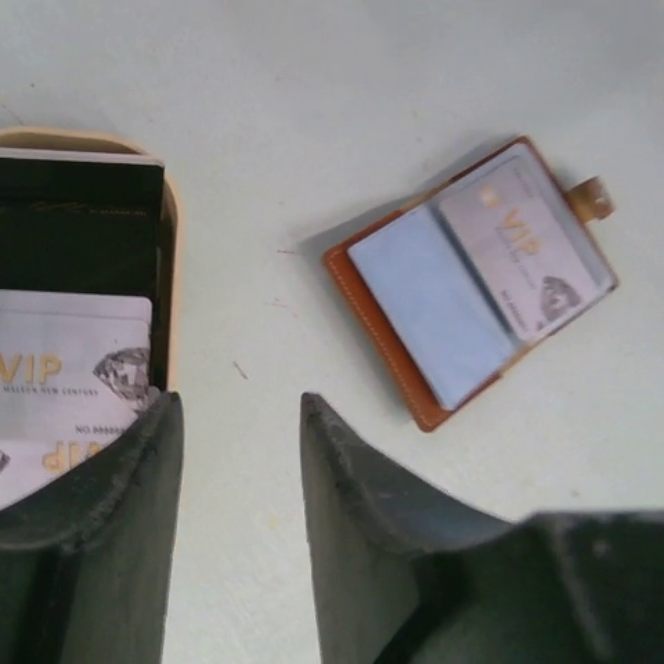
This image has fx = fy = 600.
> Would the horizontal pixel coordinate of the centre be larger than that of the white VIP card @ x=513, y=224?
no
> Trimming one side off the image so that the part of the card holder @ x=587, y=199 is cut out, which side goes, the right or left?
right
